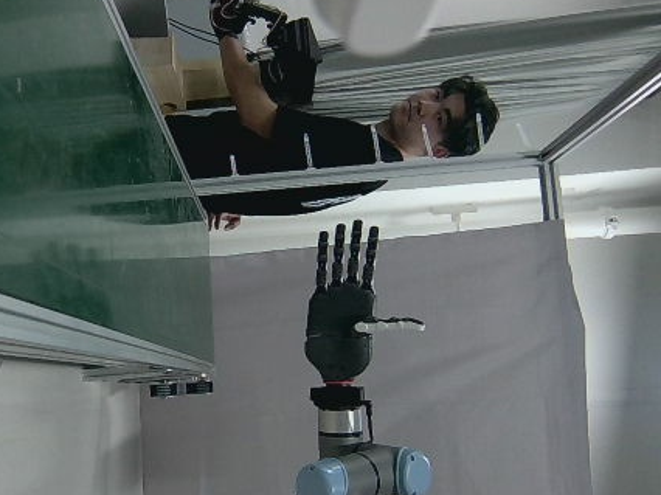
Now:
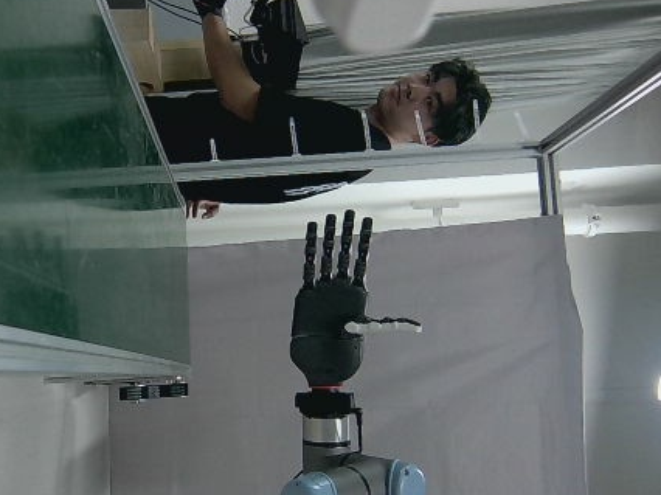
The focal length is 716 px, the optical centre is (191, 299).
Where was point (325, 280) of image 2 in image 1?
[335, 284]
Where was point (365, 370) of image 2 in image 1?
[376, 367]
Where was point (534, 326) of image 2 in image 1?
[538, 325]
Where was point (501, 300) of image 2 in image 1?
[506, 300]
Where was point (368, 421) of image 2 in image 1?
[381, 415]
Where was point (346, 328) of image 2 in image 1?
[356, 327]
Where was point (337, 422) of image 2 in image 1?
[349, 414]
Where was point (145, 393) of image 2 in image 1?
[173, 390]
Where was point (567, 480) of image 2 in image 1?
[572, 469]
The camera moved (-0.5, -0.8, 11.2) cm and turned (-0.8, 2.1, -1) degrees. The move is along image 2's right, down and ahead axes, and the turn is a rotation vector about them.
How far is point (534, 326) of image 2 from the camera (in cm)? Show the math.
Same point in image 1: (538, 325)
Lens distortion: small
Corrected for the turn = (538, 325) rotated by (0.8, -2.1, 1) degrees = (506, 320)
Shift in x = 506 - 534 = -28 px
Pixels from centre = 506 - 191 = 315 px
Depth = (focal length * move right - pixels from centre * move ahead) / shift = (716 * (-0.5) - 315 * 11.2) / (-28) = (-358 - 3528) / (-28) = -3886 / (-28) = 138.8 cm
